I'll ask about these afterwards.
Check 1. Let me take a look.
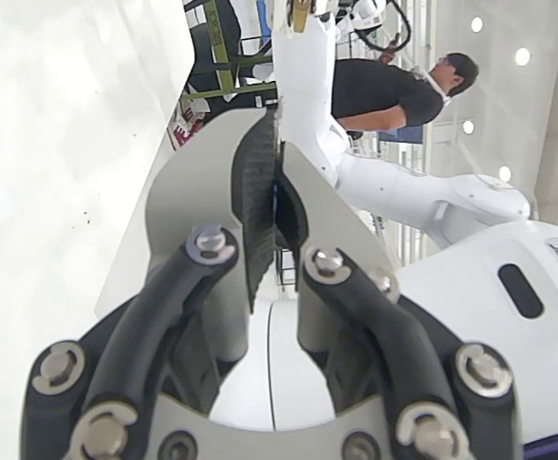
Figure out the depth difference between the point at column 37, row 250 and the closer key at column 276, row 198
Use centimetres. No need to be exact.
21 cm
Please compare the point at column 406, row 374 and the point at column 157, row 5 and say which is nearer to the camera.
The point at column 406, row 374
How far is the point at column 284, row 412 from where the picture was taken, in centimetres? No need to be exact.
45 cm
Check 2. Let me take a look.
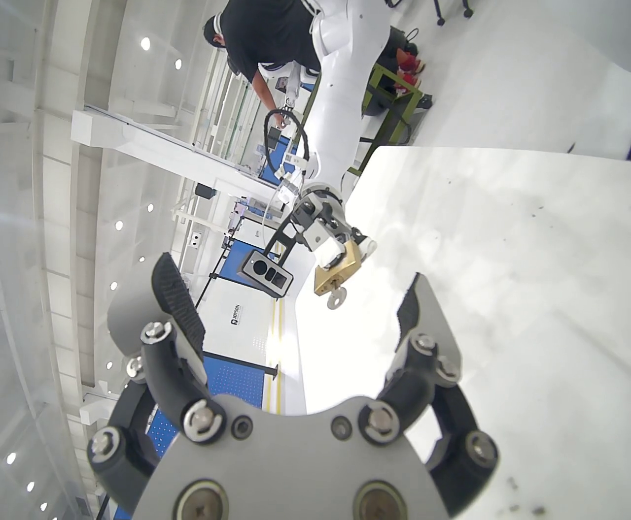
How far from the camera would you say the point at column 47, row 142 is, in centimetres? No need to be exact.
244 cm
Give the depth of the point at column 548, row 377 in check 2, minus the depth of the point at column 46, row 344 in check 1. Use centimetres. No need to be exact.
-16 cm
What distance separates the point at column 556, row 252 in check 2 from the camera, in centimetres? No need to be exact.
20 cm
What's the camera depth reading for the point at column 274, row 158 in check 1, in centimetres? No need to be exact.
12 cm
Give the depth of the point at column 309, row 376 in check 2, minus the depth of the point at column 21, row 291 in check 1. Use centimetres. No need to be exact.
26 cm
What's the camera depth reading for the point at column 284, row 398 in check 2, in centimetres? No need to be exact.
220 cm
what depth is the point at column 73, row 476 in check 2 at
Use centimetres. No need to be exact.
428 cm
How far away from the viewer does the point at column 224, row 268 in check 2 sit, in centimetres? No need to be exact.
384 cm
